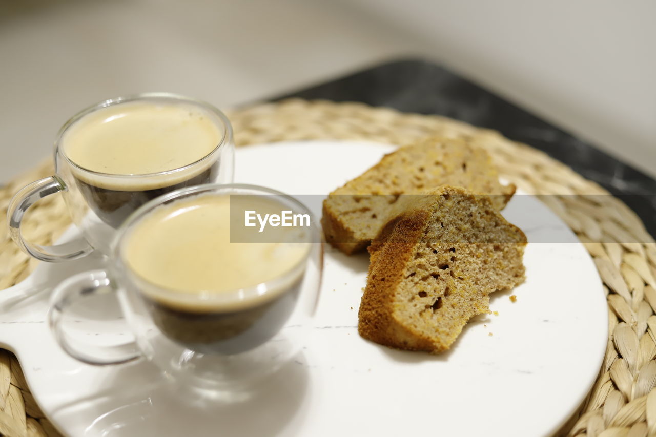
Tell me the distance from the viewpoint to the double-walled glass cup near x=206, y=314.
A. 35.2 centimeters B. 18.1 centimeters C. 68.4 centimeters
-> A
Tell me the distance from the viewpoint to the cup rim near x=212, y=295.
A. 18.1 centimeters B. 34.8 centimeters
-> B
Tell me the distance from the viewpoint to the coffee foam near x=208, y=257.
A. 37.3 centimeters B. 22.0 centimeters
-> A
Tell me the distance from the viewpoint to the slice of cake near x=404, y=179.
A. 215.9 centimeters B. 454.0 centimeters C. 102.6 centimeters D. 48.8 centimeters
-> D
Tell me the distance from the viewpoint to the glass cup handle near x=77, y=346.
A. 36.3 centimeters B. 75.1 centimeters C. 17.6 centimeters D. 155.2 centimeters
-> A
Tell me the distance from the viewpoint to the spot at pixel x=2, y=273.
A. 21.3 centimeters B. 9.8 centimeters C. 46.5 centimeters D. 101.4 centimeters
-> C
